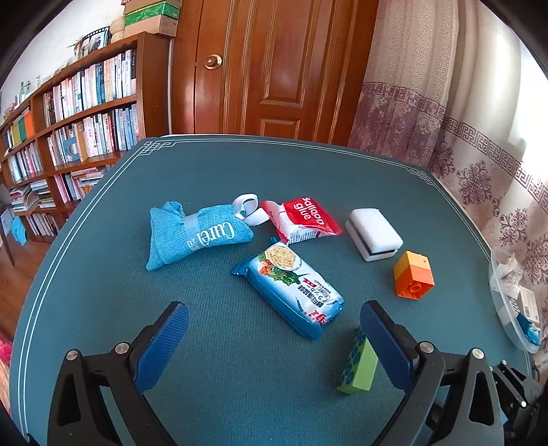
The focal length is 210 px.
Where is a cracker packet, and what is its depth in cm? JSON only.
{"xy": [284, 279], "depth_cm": 16.6}
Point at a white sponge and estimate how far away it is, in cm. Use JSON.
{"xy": [375, 239], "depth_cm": 20.4}
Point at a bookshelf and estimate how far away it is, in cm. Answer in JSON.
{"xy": [149, 100], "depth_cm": 55.7}
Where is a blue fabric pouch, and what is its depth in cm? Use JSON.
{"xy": [177, 234], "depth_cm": 16.8}
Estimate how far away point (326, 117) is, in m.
0.821
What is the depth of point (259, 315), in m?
0.165
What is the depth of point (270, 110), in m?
0.791
